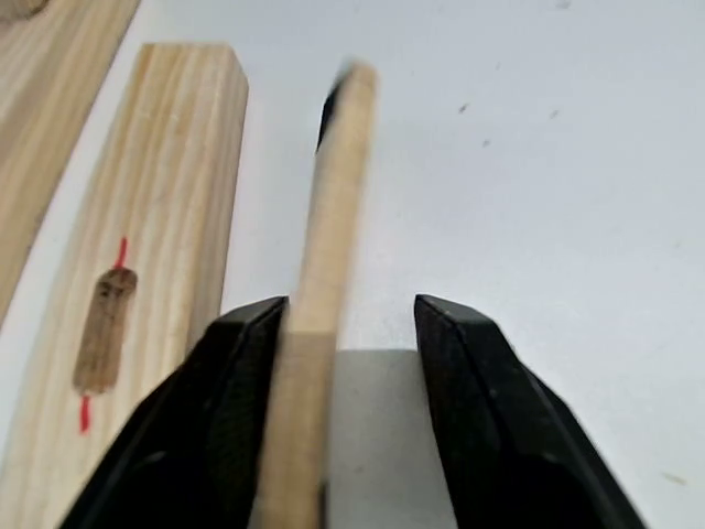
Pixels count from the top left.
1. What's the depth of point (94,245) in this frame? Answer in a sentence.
The range from the camera to point (94,245) is 10.0 cm.
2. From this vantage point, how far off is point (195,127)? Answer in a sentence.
The camera is separated from point (195,127) by 11.4 cm.
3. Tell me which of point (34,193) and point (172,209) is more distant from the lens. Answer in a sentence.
Checking point (34,193) against point (172,209), the farther from the camera turns out to be point (34,193).
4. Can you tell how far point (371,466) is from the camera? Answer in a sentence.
Measured from the camera, point (371,466) is 8.4 cm away.
